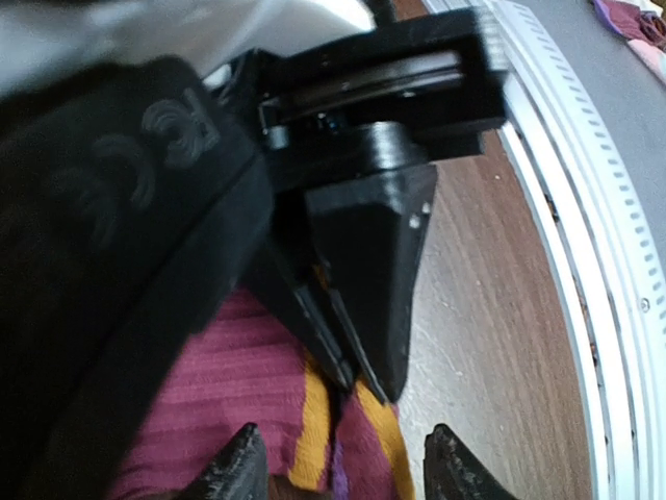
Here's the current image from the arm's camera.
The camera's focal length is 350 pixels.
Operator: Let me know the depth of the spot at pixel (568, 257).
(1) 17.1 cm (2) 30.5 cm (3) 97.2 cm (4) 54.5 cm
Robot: 1
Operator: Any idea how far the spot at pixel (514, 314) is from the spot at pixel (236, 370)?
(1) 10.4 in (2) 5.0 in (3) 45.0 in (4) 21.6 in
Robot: 2
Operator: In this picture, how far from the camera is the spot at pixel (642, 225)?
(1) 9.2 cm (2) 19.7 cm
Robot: 2
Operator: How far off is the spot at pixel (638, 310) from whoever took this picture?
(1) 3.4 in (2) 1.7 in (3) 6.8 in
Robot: 3
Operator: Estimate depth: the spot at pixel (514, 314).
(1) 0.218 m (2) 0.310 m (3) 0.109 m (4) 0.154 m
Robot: 4
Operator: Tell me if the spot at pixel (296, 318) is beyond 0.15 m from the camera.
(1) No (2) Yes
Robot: 1
